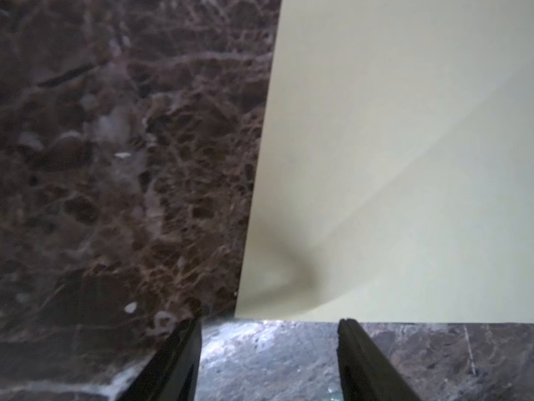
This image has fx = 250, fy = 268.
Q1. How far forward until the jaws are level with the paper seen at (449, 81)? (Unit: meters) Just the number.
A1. 0.06

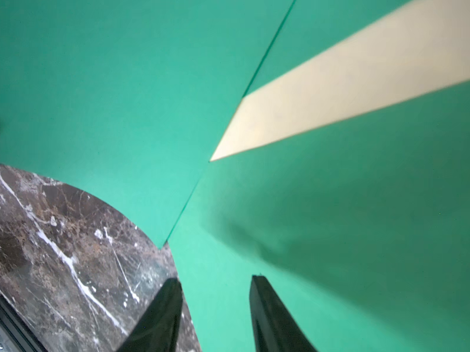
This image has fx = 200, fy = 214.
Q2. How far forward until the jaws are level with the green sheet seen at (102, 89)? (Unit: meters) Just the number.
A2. 0.07

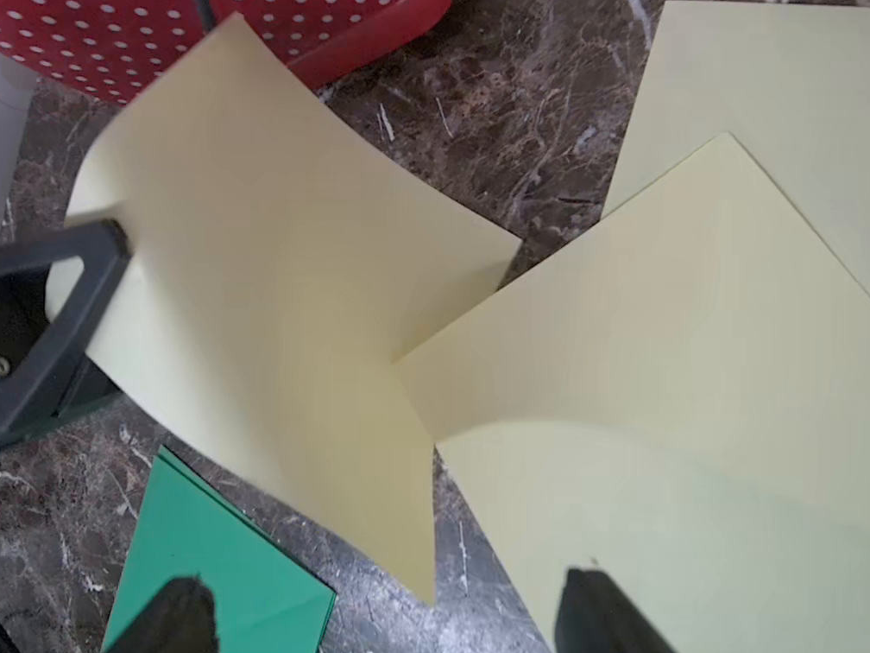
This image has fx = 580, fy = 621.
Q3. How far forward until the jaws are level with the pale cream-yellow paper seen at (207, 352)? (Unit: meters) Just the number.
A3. 0.10

